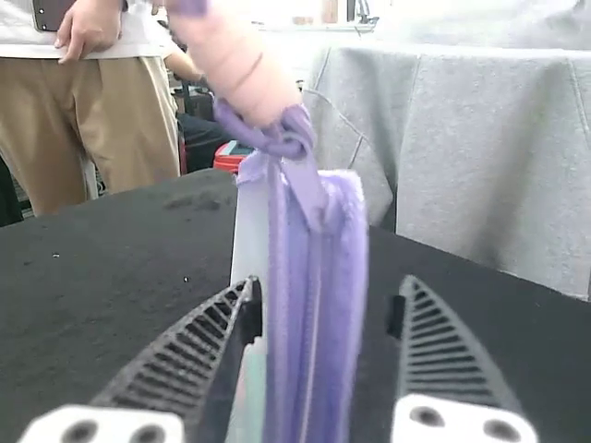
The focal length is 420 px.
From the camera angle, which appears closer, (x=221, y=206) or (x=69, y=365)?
(x=69, y=365)

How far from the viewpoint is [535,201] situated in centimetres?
57.1

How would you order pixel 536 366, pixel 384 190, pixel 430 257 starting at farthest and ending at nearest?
pixel 384 190
pixel 430 257
pixel 536 366

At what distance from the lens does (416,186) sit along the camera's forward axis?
2.173 ft

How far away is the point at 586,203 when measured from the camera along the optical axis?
519 millimetres

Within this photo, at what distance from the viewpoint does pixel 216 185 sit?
0.767 metres

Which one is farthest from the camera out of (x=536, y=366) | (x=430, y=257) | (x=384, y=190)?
(x=384, y=190)

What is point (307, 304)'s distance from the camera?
0.159 metres

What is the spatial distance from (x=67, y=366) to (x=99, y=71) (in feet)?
2.164

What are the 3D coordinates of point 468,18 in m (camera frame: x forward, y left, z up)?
(0.558, -0.238, 0.264)

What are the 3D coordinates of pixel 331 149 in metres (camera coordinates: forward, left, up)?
(0.745, -0.073, 0.118)

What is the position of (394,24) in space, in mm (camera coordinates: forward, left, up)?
(608, -152, 279)

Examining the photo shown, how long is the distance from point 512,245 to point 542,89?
0.704 feet

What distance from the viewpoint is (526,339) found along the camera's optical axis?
0.383 m

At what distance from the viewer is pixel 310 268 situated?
158mm

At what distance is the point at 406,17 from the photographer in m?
0.597

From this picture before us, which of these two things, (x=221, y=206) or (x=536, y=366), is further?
(x=221, y=206)

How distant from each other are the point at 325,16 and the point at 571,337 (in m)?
2.503

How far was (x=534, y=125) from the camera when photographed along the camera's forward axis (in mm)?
552

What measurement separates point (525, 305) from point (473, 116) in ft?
0.922

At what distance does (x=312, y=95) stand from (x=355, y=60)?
0.104m

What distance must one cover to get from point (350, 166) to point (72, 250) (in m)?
0.454

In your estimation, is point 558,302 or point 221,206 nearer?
point 558,302
